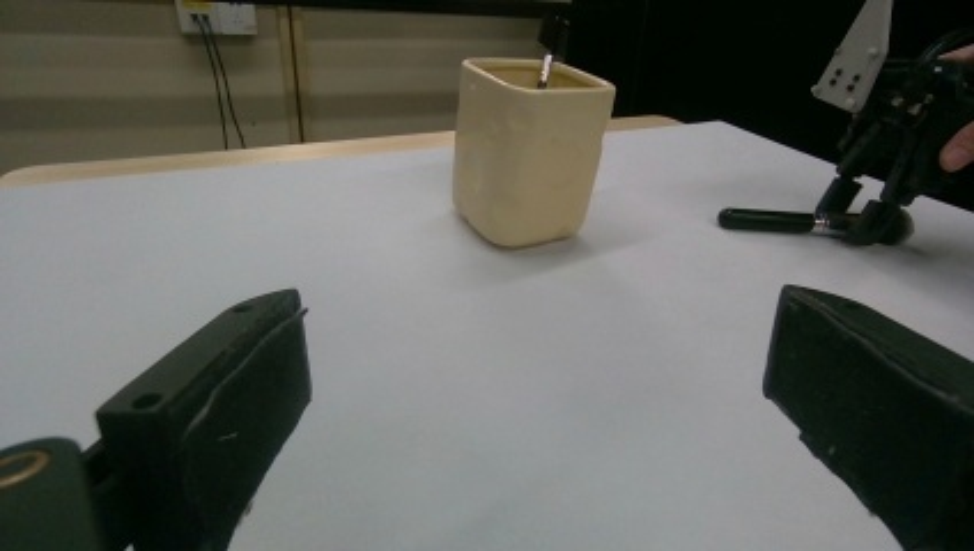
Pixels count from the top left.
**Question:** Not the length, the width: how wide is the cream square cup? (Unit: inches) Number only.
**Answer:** 3.8

